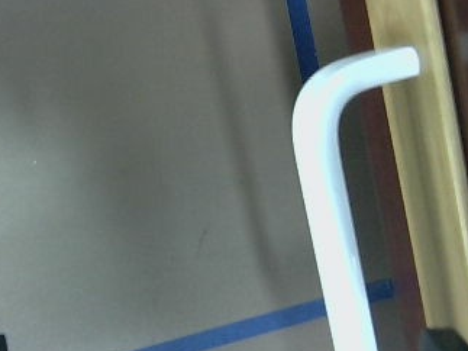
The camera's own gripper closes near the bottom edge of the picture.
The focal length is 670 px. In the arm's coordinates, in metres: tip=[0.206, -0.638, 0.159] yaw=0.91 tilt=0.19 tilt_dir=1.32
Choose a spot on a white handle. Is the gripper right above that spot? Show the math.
White handle: at (357, 74)
Going straight down, the gripper lands at: (128, 218)
Gap right in the picture: about 0.040 m
Gap up in the picture: about 0.064 m
Picture right, in the arm's axes = (cos(yaw), sin(yaw)) = (cos(0.91), sin(0.91)) = (0.614, 0.790)
Picture up, in the arm's axes = (-sin(yaw), cos(yaw)) = (-0.790, 0.614)
Move = gap right * picture right + gap up * picture up = 0.040 * (0.614, 0.790) + 0.064 * (-0.790, 0.614) = (-0.026, 0.071) m
Target = tip + move = (0.206, -0.638) + (-0.026, 0.071) = (0.180, -0.567) m
Distance to move = sqrt((-0.026)^2 + 0.071^2) = 0.076 m
Lined up (within 0.02 m)? 0.076 >= 0.02, so no
